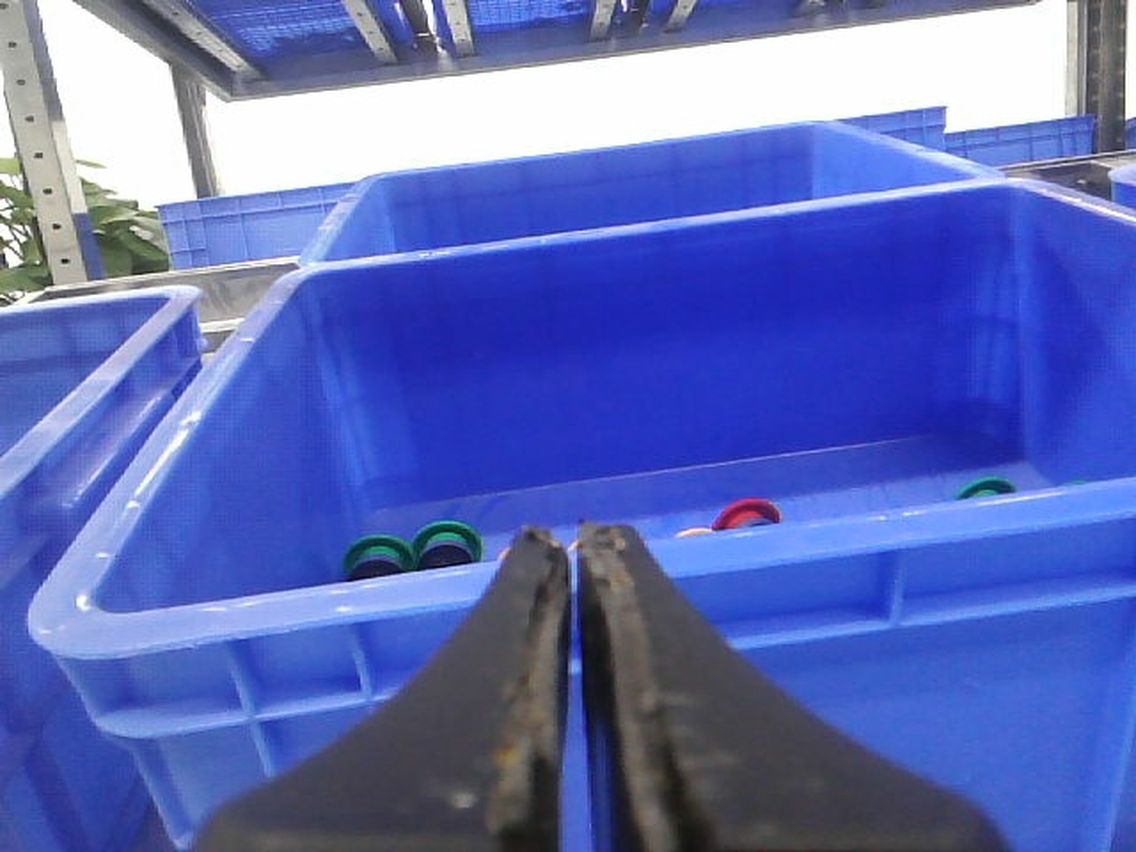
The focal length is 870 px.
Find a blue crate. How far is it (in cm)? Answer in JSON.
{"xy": [506, 199], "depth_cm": 78.6}
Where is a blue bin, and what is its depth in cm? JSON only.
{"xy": [838, 359], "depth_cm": 53.4}
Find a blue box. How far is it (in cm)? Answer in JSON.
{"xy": [1062, 137], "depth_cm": 170.1}
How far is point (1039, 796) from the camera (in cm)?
26.1
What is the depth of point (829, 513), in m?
0.498
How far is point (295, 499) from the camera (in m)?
0.406
